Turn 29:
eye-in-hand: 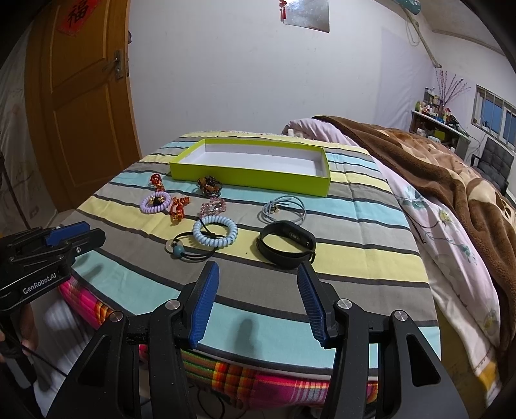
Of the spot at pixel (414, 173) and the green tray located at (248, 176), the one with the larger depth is the spot at pixel (414, 173).
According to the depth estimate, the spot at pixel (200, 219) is 24 cm from the camera.
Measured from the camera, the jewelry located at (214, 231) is 24 cm away.
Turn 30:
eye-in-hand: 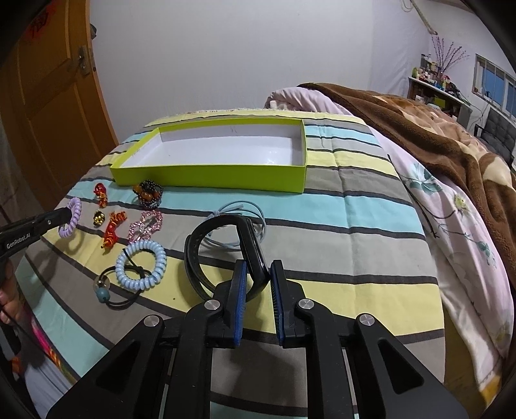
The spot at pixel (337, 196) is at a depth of 20 cm.
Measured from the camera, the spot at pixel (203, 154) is 29 cm away.
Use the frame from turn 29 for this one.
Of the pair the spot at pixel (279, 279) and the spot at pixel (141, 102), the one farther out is the spot at pixel (141, 102).
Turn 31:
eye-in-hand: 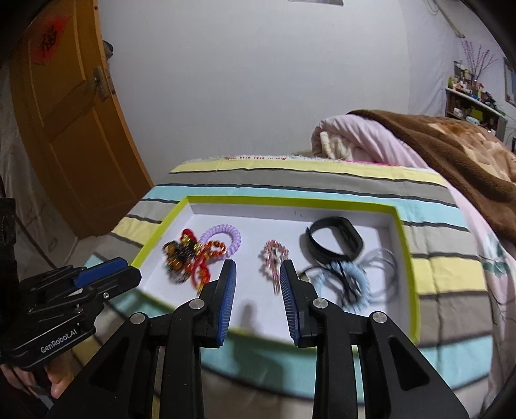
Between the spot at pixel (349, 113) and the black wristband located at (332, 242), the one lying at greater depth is the spot at pixel (349, 113).
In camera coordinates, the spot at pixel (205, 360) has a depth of 14 cm.
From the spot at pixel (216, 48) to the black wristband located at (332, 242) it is 120 cm.
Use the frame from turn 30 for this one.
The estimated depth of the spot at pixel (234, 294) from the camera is 8 cm.
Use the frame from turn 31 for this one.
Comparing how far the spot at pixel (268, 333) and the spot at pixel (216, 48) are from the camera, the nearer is the spot at pixel (268, 333).
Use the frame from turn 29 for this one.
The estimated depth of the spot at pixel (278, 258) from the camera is 20 cm.
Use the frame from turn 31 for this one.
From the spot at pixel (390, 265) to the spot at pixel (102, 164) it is 124 cm.
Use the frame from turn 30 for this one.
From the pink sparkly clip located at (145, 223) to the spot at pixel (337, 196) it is 21 cm.
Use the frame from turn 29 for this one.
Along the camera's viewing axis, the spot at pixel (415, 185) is 44 cm out.
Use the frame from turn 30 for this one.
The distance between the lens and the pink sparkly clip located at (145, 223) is 19 cm.
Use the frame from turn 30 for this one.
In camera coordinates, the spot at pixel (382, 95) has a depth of 63 cm.
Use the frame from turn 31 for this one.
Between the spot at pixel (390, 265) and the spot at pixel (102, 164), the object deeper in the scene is the spot at pixel (102, 164).
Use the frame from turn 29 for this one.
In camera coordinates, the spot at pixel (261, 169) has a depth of 37 cm.
